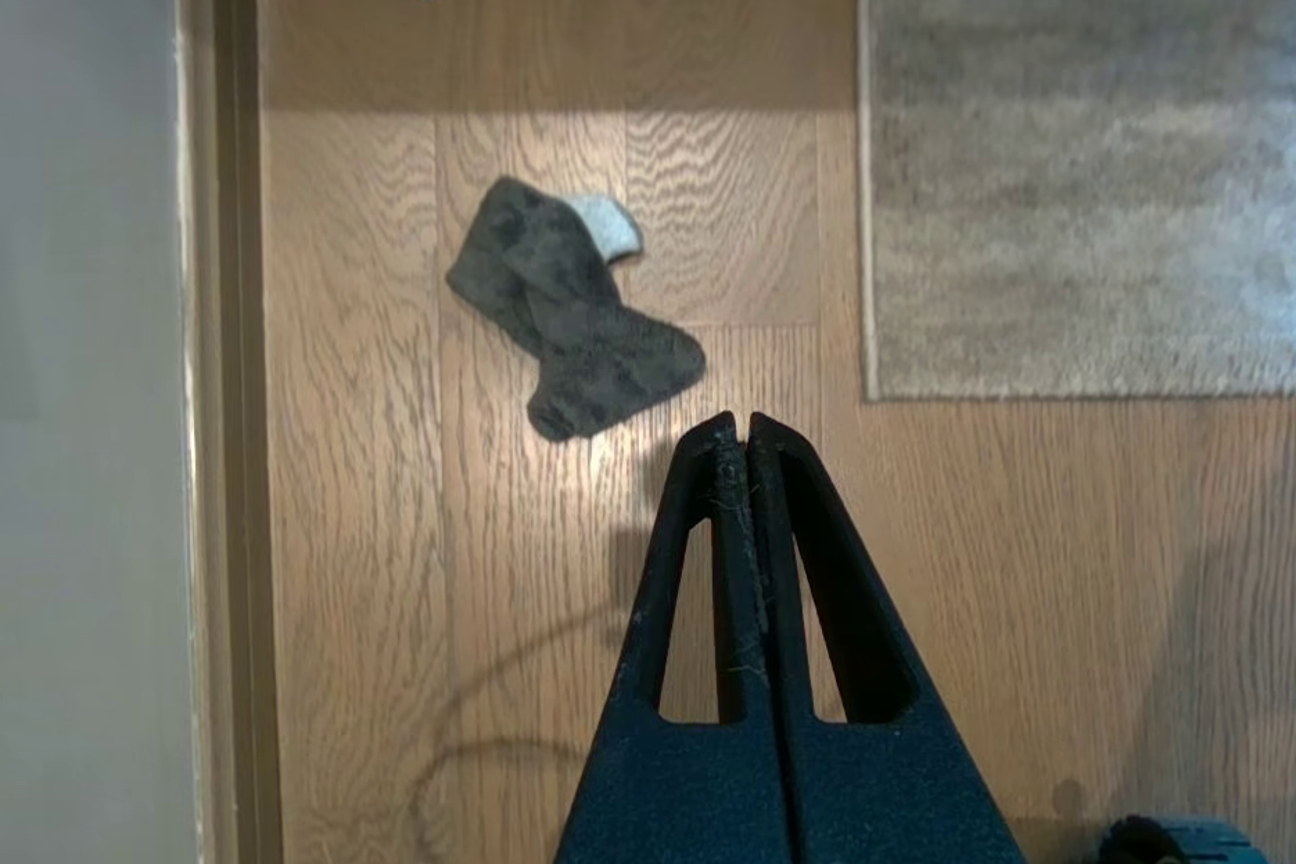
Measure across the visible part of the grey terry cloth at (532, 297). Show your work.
True size ≈ 15.7 cm
Endpoints: (469, 230), (640, 411)
Size in the image = sqrt((640 - 469)^2 + (411 - 230)^2) = 249 px
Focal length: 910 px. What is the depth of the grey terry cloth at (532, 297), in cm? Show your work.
Depth = focal length * true size / size in the image = 910 * 15.7 / 249 = 57.4 cm
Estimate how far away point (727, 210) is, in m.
0.61
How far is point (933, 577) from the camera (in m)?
0.62
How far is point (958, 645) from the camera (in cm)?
62.1
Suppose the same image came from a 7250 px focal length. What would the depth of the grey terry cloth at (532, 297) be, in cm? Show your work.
Depth = focal length * true size / size in the image = 7250 * 15.7 / 249 = 457.1 cm
